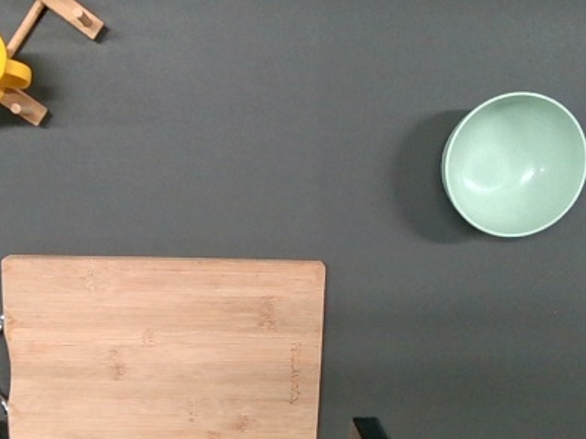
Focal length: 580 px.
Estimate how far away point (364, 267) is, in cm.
60.6
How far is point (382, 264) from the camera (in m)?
0.606
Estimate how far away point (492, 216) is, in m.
0.576
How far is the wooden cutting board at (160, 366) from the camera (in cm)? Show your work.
Real size ≈ 32.5 cm
Opposite edges: (11, 364), (320, 369)
Apparent size = √((320 - 11)² + (369 - 364)²) = 309 px
Distance = focal length · real size / apparent size = 580 · 32.5 / 309 = 61.0 cm
